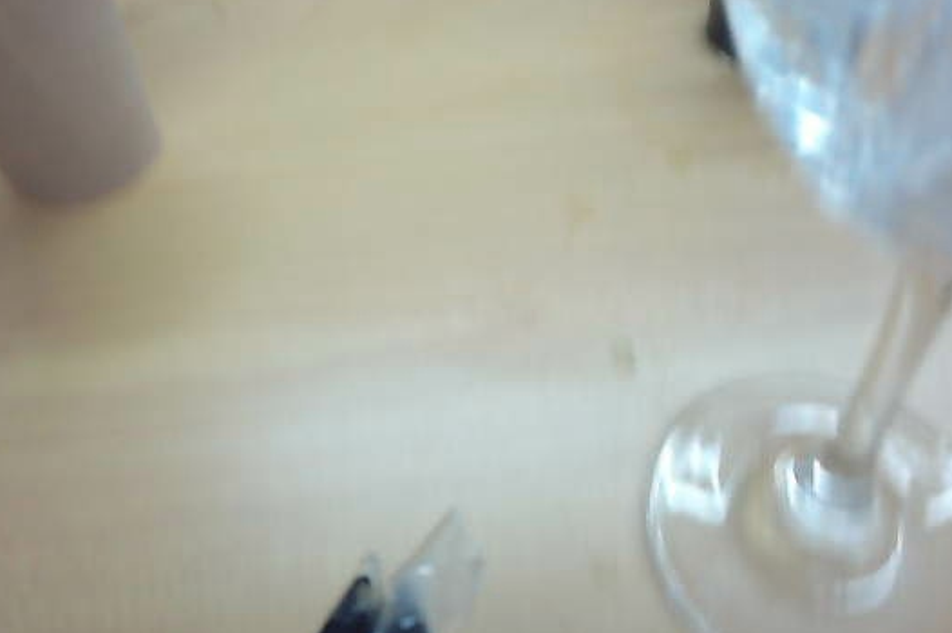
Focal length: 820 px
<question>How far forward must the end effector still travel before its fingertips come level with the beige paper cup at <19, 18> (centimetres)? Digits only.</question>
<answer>17</answer>
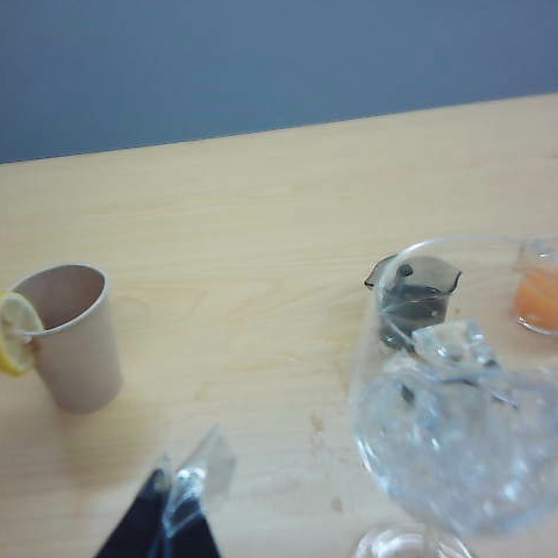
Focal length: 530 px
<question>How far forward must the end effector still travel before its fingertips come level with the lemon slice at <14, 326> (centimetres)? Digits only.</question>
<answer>21</answer>
